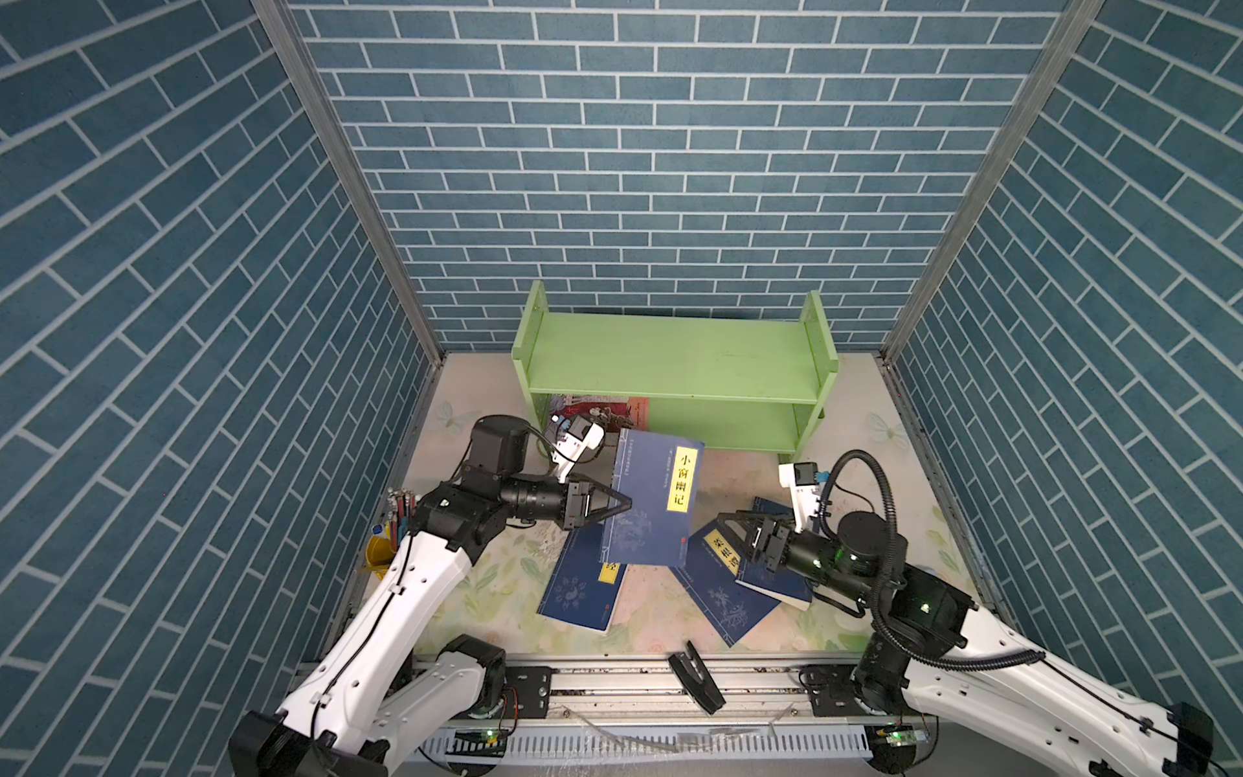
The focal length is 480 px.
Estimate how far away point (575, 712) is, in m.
0.74
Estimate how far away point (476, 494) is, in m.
0.56
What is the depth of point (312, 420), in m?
0.80
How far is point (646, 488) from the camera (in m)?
0.69
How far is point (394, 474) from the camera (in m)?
1.08
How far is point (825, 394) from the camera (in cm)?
77.6
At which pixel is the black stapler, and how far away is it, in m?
(692, 672), 0.760 m
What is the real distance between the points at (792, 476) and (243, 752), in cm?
60.1
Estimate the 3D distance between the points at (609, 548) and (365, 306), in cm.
73.7
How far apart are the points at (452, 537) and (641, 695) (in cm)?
47.1
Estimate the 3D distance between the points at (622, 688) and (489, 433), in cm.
50.1
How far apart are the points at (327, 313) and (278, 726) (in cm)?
69.0
